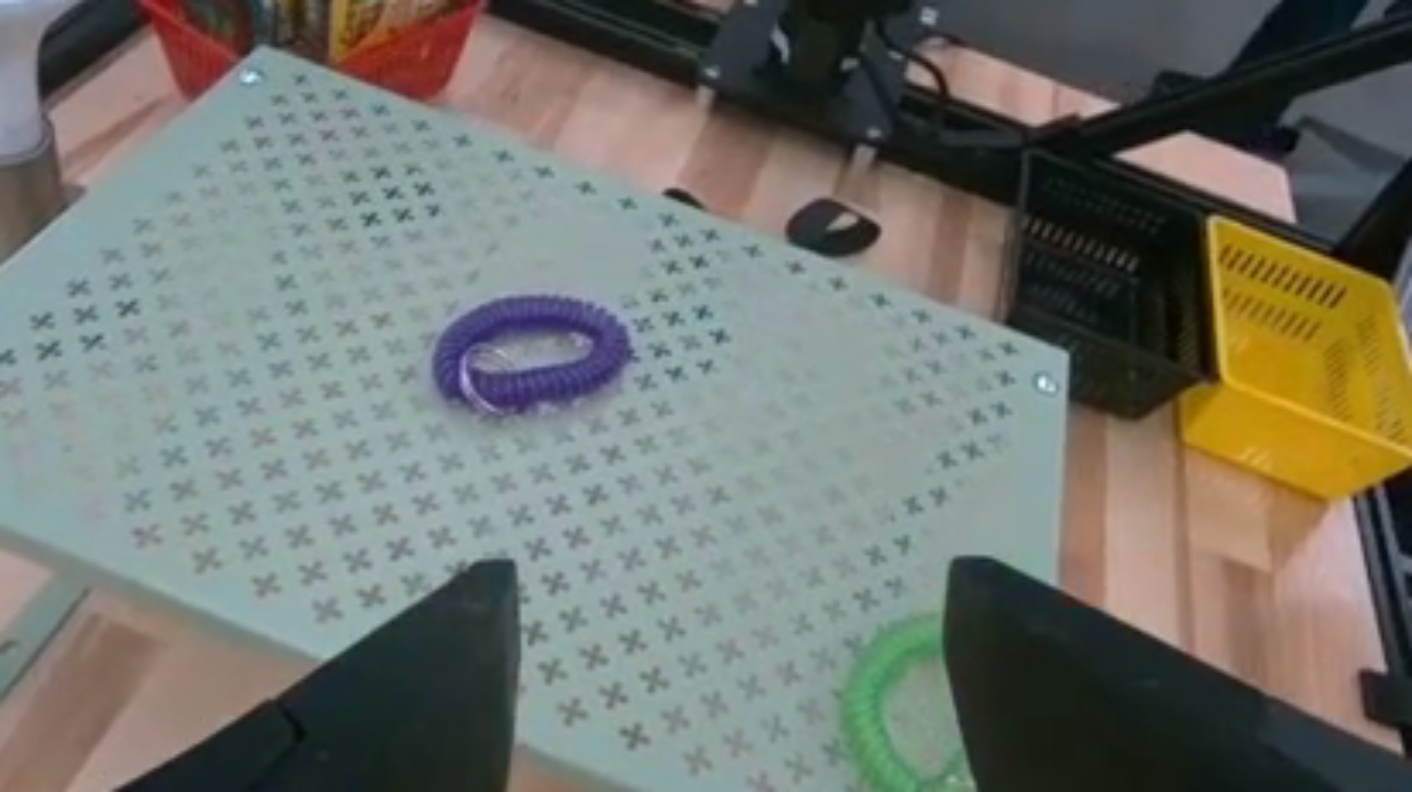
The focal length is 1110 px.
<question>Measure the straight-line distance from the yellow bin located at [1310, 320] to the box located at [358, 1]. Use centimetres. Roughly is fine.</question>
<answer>57 centimeters</answer>
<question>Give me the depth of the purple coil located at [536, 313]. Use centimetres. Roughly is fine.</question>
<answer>34 centimeters</answer>
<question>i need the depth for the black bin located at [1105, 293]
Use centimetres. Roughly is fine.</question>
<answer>66 centimeters</answer>
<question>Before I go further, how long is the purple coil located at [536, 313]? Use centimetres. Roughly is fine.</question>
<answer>6 centimeters</answer>
